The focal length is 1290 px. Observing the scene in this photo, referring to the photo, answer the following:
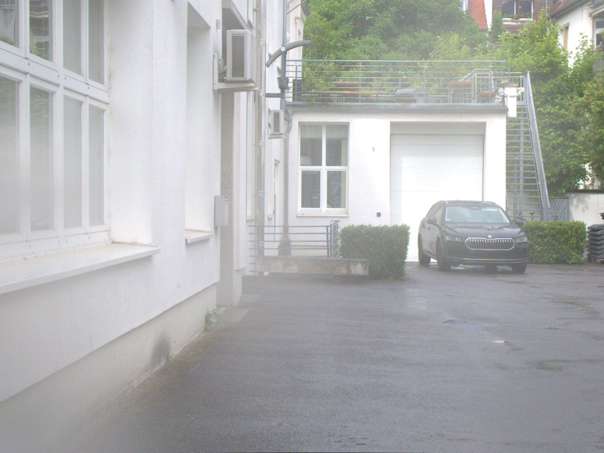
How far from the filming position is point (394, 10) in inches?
2501

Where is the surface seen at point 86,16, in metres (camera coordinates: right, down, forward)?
(-1.48, -1.43, 8.86)

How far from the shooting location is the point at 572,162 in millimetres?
43635

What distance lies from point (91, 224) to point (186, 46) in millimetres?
2549

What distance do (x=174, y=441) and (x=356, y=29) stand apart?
2133 inches

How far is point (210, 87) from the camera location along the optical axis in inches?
522

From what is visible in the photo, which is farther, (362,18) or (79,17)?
(362,18)

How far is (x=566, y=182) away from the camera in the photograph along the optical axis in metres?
44.0

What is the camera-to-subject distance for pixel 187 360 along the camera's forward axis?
36.7ft

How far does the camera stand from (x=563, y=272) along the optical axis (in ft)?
90.0

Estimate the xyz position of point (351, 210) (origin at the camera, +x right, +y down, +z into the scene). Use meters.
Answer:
(1.28, -0.42, 33.63)

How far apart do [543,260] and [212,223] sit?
19.0m

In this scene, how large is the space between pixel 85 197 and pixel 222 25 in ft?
16.1

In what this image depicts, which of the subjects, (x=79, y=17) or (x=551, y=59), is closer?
(x=79, y=17)

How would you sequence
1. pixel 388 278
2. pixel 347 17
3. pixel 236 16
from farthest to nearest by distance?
pixel 347 17
pixel 388 278
pixel 236 16

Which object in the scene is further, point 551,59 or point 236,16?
point 551,59

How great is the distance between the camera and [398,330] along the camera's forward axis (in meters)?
14.5

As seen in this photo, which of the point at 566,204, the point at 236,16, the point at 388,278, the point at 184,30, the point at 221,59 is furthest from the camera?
the point at 566,204

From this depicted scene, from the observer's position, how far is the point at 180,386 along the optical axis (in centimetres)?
971

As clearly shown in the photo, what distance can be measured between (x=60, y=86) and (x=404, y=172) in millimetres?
26303

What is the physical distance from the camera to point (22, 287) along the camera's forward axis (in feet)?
19.7

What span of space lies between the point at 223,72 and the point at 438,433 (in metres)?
6.26

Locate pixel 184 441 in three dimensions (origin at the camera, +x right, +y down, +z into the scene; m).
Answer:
(-0.67, 1.23, 7.45)
